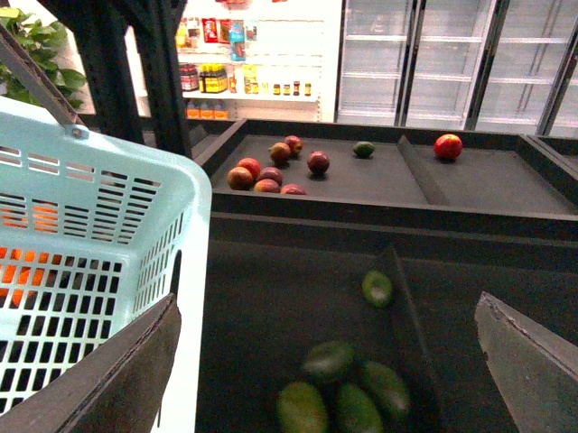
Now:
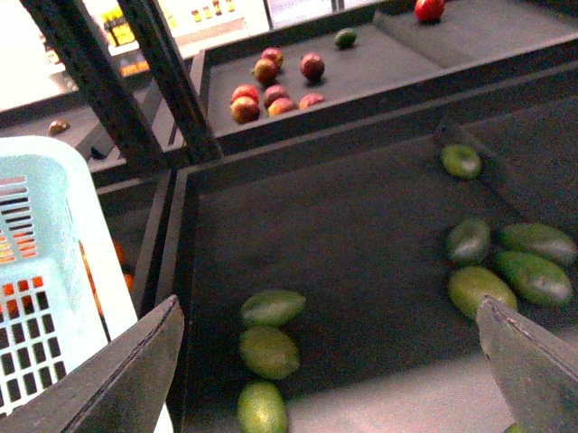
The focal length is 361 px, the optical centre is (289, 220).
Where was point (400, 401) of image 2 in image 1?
out of view
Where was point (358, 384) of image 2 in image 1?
out of view
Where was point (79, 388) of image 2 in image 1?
on the gripper
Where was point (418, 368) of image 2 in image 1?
out of view
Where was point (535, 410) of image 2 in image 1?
on the gripper
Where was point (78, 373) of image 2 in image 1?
on the gripper
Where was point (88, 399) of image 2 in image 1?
on the gripper
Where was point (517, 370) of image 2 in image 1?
on the gripper
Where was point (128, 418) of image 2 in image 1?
on the gripper
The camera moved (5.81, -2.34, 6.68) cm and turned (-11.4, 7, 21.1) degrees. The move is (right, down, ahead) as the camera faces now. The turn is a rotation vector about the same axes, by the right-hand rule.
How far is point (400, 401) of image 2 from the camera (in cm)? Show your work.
In image 1: out of view, so can't triangulate
Depth: about 40.6 cm
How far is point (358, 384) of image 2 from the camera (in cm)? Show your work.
In image 1: out of view, so can't triangulate
Depth: about 43.1 cm
